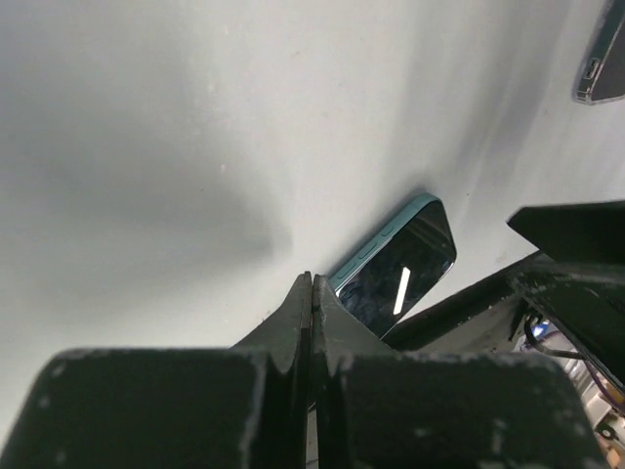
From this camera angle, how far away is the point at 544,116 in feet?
0.792

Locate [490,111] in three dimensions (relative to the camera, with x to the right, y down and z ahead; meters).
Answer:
(0.094, -0.068, 0.205)

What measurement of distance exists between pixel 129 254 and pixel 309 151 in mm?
74

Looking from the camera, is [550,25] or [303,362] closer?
[303,362]

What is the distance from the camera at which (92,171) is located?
0.349 feet

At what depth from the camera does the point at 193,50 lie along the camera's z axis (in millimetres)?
107

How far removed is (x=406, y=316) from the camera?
0.862ft

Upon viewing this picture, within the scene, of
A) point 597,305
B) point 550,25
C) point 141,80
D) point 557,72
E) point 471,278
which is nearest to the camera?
point 141,80

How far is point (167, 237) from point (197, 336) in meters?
0.051

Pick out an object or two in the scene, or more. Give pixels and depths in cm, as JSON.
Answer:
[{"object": "phone", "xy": [400, 278], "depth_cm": 21.5}]

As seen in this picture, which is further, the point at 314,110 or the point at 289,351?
the point at 314,110

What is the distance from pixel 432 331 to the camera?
1.003 feet

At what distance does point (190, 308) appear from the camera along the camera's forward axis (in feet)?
0.492

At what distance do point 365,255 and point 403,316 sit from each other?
0.068m

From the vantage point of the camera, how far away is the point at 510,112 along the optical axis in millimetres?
217

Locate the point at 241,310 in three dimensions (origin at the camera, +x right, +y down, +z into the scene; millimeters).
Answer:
(-32, 32, 167)

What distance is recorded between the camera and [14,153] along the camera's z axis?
9.4 cm
